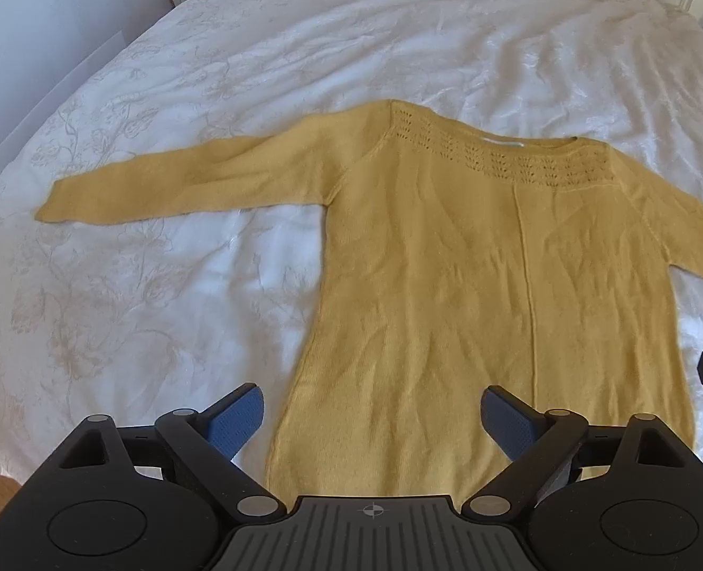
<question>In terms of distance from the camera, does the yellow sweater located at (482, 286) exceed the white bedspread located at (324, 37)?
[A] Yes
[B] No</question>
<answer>[B] No</answer>
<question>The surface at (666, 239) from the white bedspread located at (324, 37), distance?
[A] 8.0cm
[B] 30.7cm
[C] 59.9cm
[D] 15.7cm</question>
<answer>[C] 59.9cm</answer>
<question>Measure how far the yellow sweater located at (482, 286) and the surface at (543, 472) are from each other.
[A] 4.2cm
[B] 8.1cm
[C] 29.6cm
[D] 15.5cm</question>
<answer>[C] 29.6cm</answer>
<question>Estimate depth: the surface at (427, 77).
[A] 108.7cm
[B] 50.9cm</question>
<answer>[B] 50.9cm</answer>
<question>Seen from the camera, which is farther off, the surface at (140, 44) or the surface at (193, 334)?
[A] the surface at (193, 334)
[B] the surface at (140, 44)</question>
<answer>[B] the surface at (140, 44)</answer>
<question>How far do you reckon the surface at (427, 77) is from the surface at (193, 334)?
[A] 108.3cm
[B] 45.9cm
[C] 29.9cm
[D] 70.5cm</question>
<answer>[B] 45.9cm</answer>
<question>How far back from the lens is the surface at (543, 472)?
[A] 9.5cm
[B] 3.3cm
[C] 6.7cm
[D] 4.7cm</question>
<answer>[C] 6.7cm</answer>
